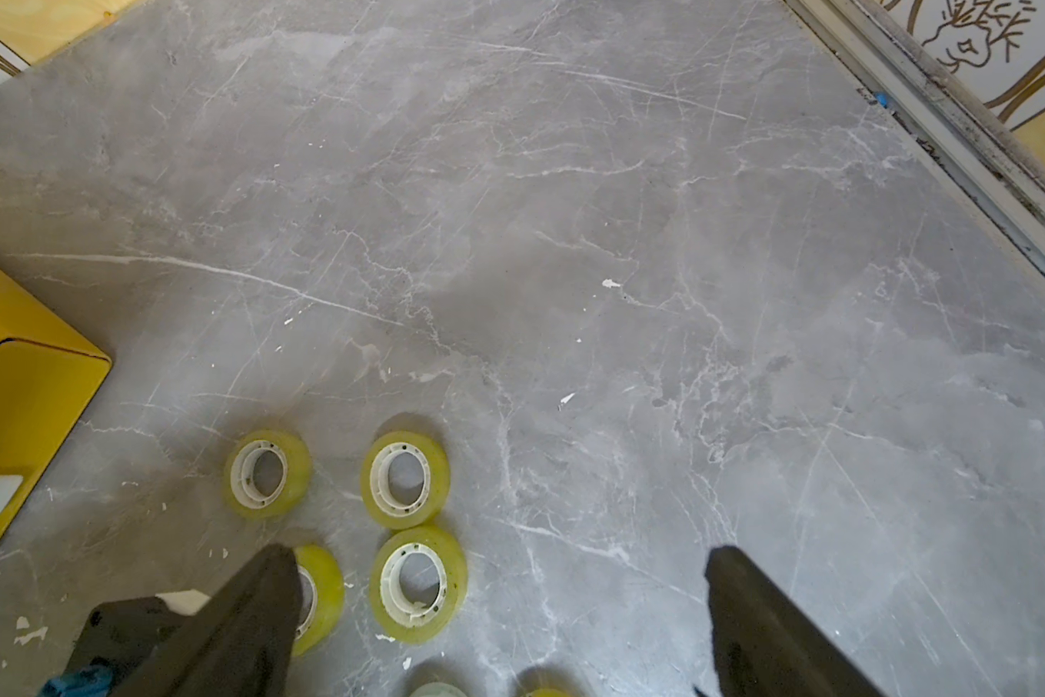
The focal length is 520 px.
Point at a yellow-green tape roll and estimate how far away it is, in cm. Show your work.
Position in the image: (411, 618)
Edges: (370, 584), (466, 584)
Size in the image = 466 − 370 = 96 px
True size ≈ 5.1 cm
Depth = focal length × true size ÷ size in the image = 520 × 5.1 ÷ 96 = 27.6 cm
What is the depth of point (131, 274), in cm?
37.9
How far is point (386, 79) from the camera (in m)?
0.39
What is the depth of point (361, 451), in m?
0.31
